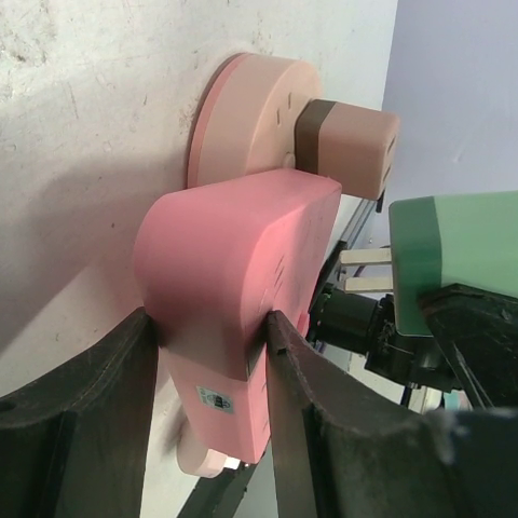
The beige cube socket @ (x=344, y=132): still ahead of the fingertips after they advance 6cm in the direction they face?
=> Yes.
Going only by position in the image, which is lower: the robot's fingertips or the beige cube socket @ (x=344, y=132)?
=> The robot's fingertips.
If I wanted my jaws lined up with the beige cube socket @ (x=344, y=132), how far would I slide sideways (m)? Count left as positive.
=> -0.059
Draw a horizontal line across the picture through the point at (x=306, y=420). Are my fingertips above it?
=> Yes.
